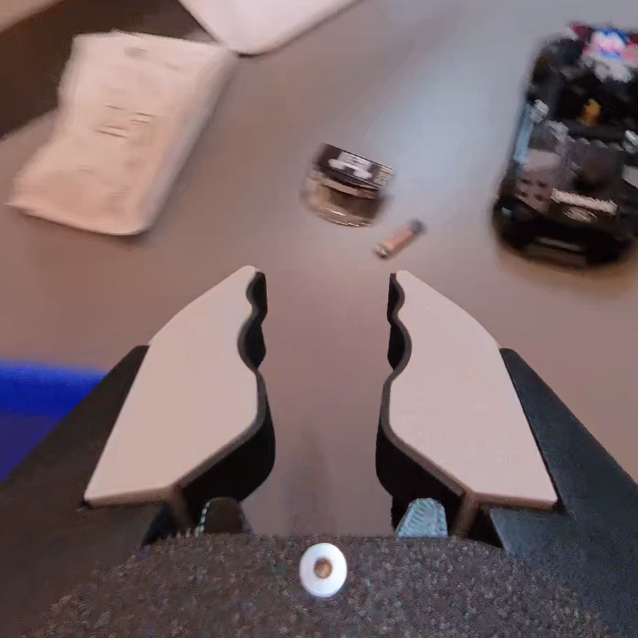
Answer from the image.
> Give me the depth of the surface at [124, 344]. (in m) Roughly is fine. Reply in plain English.
0.24 meters.
> am i right that the surface at [296, 281] is further from camera than the surface at [217, 438]
Yes or no?
yes
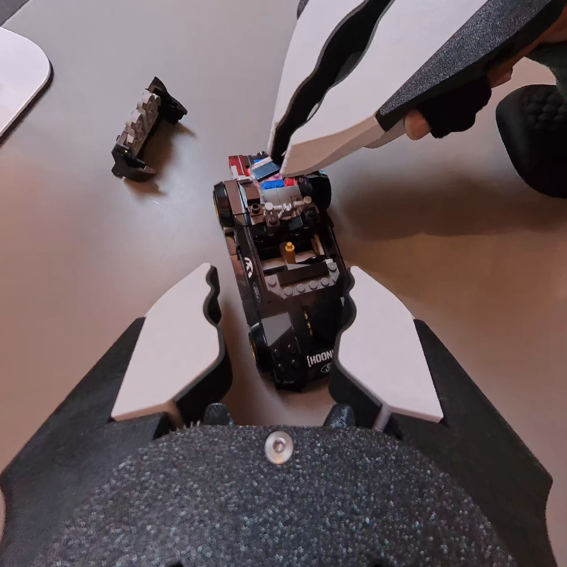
> Give me the depth of the surface at [190, 418]. (in m) Roughly is fine. Reply in plain English.
0.07 meters.
> am i right that the surface at [388, 3] is further from camera than the surface at [55, 58]
Yes or no?
no
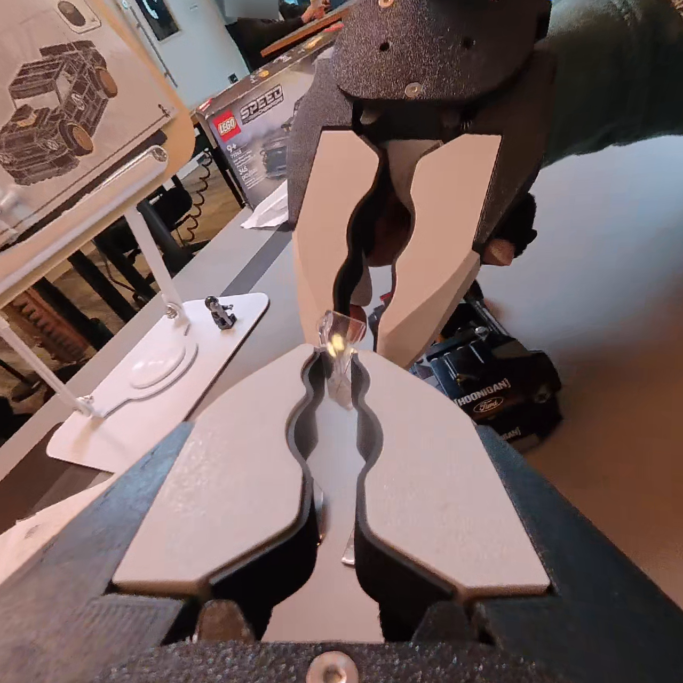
> Give me the depth of the surface at [609, 547]. (in m) Roughly is fine. Reply in plain English.
0.07 meters.
> am i right that the surface at [33, 108] is further from camera than the surface at [101, 369]
Yes or no?
no
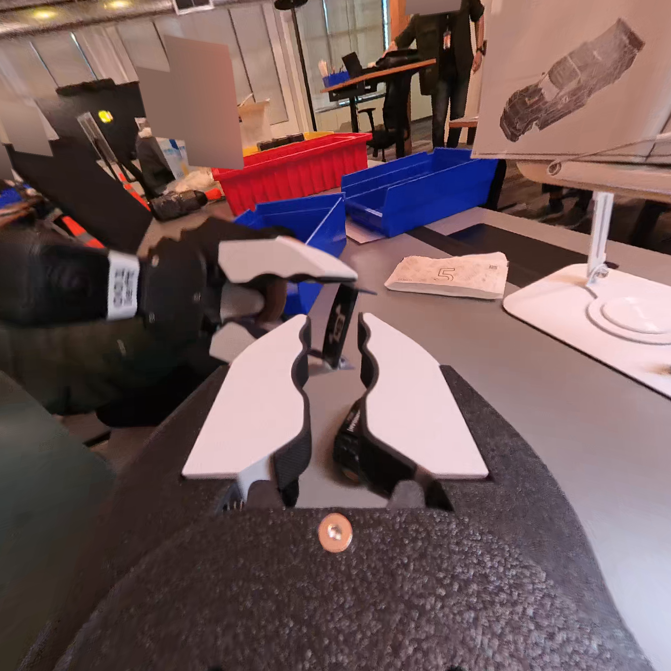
> Give me the depth of the surface at [352, 387]. (in m) Roughly is fine. Reply in plain English.
0.32 meters.
> am i right that the surface at [14, 279] is further from camera than the surface at [315, 326]
Yes or no?
no
